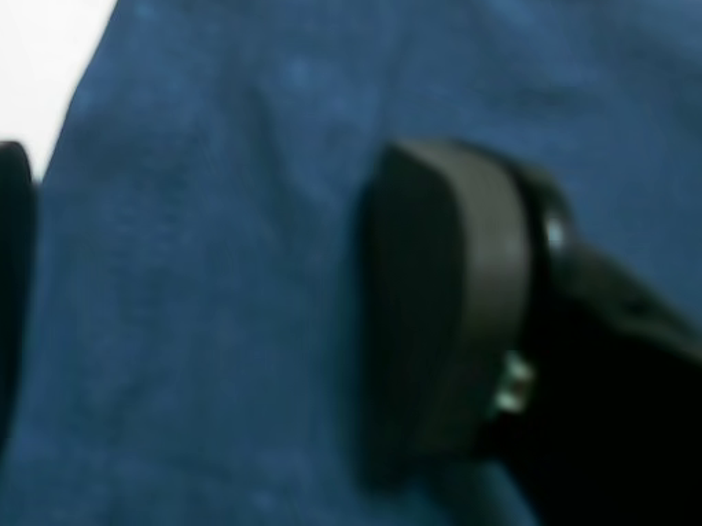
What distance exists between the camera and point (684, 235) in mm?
135

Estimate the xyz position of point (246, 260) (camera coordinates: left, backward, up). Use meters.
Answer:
(0.016, -0.113, 0.000)

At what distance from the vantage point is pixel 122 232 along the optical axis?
10.9 centimetres

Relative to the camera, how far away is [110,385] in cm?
10.4

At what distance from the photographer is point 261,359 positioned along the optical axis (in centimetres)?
11.1

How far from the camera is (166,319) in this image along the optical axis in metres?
0.108

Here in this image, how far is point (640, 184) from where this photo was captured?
0.444ft

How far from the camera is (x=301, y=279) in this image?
0.115m

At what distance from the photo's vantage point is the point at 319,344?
0.373 feet

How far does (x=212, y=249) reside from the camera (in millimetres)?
112
